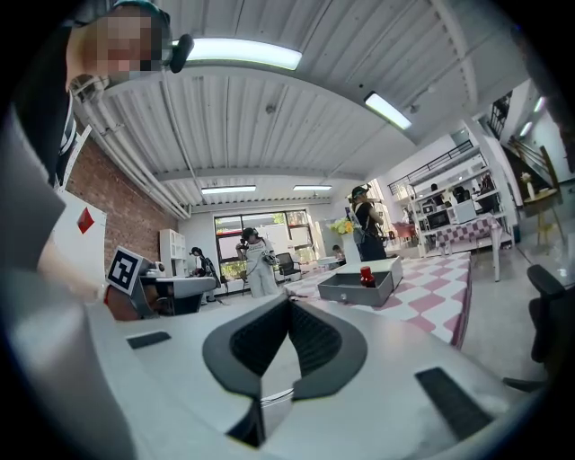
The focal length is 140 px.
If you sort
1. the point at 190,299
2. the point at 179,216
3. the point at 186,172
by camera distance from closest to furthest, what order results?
the point at 190,299 → the point at 186,172 → the point at 179,216

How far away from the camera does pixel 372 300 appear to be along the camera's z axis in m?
0.320

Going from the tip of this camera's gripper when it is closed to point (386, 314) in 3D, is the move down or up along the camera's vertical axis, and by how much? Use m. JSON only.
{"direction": "down", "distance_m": 0.163}

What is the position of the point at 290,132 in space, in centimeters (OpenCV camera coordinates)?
(5.3, -164.4, 207.2)

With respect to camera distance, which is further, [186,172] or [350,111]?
[186,172]

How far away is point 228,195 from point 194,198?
3.371ft

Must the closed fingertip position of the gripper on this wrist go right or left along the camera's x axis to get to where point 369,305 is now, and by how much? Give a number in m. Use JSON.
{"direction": "right", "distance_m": 0.246}

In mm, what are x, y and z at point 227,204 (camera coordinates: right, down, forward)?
(-2008, -766, 4301)

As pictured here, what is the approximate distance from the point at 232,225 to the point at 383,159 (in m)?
5.198

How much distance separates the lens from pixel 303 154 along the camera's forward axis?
106.74 inches

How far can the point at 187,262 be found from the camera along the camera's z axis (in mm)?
3498

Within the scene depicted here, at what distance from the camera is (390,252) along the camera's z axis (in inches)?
141.93

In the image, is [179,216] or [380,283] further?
[179,216]

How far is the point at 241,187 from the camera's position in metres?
2.852

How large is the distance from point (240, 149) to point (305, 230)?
3.629 metres

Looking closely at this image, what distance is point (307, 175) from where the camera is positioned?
330.3cm

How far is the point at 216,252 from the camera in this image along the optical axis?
407.3 centimetres

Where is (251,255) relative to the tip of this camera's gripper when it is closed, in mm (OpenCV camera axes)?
(-599, 420, 2077)

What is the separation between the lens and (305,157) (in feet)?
9.357

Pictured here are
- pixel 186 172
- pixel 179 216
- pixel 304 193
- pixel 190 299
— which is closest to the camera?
pixel 190 299

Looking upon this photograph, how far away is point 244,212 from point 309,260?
292.8 cm

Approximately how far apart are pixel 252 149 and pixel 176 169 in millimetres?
1635

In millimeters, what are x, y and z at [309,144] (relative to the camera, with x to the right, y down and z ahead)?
(437, -1656, 2439)

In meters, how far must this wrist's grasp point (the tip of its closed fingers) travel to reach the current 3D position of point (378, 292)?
0.347

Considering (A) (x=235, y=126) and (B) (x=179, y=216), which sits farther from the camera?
(B) (x=179, y=216)

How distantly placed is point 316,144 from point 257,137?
1.192m

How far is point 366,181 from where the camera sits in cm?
407.2
